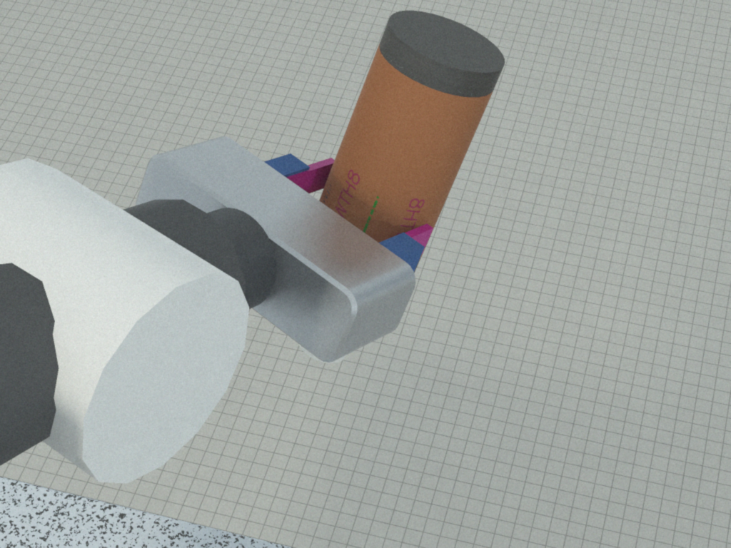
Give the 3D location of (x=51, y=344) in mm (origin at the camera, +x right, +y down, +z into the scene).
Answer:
(-127, 29, 619)

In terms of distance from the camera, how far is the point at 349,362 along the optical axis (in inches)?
89.83

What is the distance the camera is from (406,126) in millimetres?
807

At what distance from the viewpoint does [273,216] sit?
2.521 feet

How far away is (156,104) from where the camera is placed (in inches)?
104.98

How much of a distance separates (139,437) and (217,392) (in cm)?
5.1

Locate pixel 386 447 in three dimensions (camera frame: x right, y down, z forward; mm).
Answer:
(30, 247, 2179)

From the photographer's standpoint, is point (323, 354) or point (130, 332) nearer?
point (130, 332)

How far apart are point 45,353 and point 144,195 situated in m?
0.194

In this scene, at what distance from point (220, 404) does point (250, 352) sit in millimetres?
105

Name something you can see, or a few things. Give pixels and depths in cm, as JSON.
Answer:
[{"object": "bottle", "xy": [411, 125], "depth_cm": 80.6}]

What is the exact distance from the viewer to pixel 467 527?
2.089m

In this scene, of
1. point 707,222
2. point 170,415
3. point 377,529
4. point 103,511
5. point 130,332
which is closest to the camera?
point 130,332

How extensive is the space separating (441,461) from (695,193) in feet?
2.275

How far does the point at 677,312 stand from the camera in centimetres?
235.1

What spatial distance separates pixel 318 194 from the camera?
252.0 cm

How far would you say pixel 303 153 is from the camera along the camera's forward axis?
2.585 metres
